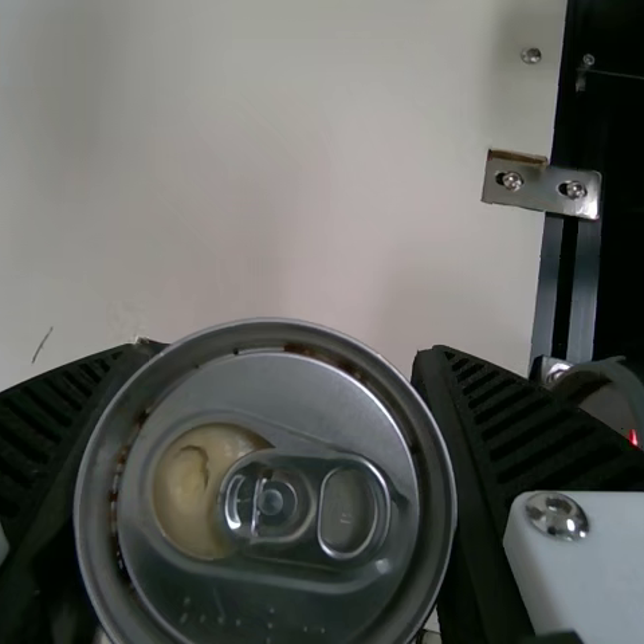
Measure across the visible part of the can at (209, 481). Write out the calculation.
Physical size ≈ 5.9 cm
Edge pixels: (78, 481), (452, 481)
Size in pixels = 452 - 78 = 374 px
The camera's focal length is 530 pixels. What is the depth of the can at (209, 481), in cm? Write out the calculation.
Distance = focal length × physical size / size in pixels = 530 × 5.9 / 374 = 8.4 cm
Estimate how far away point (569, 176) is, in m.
0.326
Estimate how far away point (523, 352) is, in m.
0.294
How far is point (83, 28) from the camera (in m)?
0.372
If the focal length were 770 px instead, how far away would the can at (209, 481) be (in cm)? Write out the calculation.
Distance = focal length × physical size / size in pixels = 770 × 5.9 / 374 = 12.1 cm
